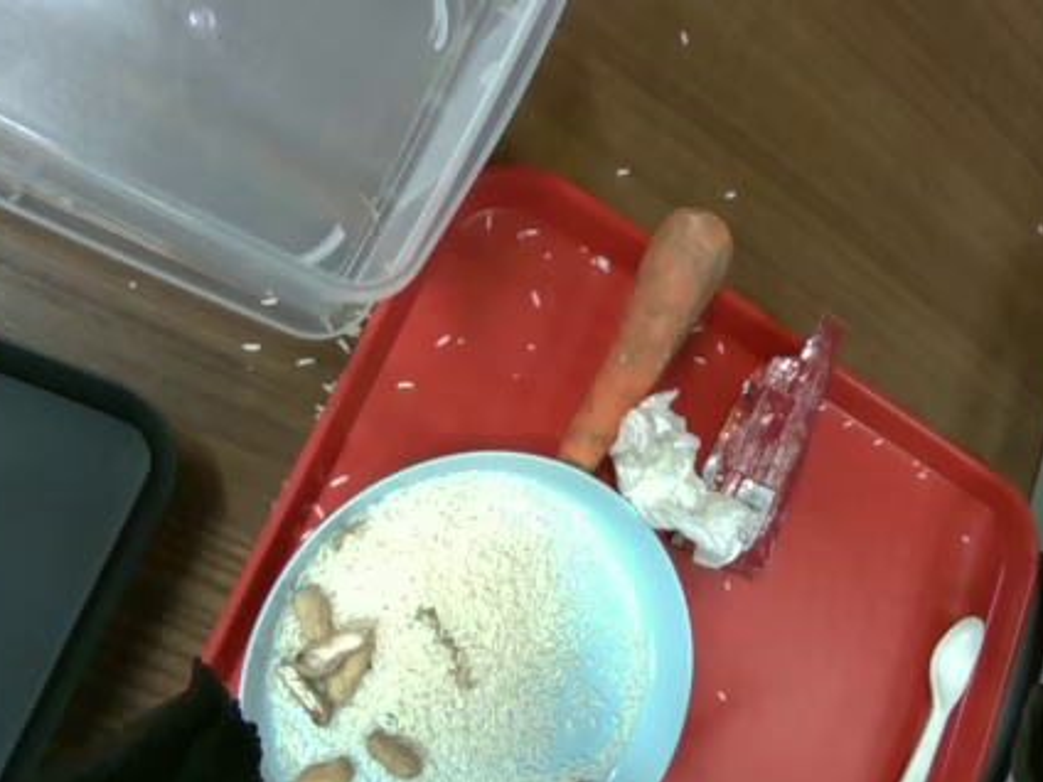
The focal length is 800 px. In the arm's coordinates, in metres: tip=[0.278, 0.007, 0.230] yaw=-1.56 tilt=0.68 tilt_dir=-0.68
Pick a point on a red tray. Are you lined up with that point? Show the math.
Red tray: pixel (906, 544)
Going straight down, the gripper lands at: (350, 556)
Offset right in the image ≈ 0.298 m
Offset up in the image ≈ -0.004 m
Image right, in the arm's axes = (cos(yaw), sin(yaw)) = (cos(-1.56), sin(-1.56)) = (0.011, -1.000)
Image up, in the arm's axes = (-sin(yaw), cos(yaw)) = (1.000, 0.011)
Move = offset right × image right + offset up × image up = 0.298 × (0.011, -1.000) + (-0.004) × (1.000, 0.011) = (-0.001, -0.298) m
New position = tip + move = (0.278, 0.007) + (-0.001, -0.298) = (0.277, -0.291) m
Length of the move = √((-0.001)² + (-0.298)²) = 0.298 m
Lined up (within 0.02 m)? 0.298 ≥ 0.02, so no
